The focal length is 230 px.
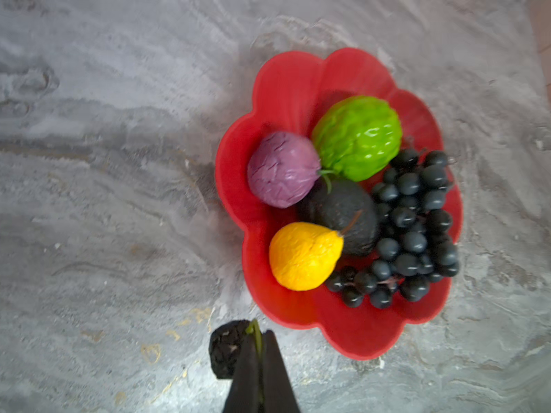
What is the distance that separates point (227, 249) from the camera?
0.676ft

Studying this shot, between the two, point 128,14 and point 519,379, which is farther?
point 519,379

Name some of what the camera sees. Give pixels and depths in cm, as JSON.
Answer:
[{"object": "red flower-shaped fruit bowl", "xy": [292, 89], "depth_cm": 21.6}, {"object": "small dark berries", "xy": [352, 297], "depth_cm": 21.4}]

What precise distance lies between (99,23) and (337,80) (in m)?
0.217

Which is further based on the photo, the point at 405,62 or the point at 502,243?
the point at 502,243

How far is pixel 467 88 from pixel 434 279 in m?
0.331

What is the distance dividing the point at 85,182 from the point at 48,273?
0.066 m

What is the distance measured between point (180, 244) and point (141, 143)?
8.7 cm

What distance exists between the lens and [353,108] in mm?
204

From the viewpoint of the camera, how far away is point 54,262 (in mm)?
156

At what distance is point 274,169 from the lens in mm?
173

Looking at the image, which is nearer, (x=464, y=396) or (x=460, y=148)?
(x=464, y=396)

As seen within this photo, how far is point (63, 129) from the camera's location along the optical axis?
0.170 meters

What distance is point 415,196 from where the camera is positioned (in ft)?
0.728

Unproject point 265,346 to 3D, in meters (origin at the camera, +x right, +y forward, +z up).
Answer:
(-0.004, 0.082, -0.047)

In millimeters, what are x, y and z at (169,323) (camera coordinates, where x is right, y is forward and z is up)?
(-86, 179, -88)

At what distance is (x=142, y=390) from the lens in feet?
0.544

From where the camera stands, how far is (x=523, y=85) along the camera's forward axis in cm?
46.0
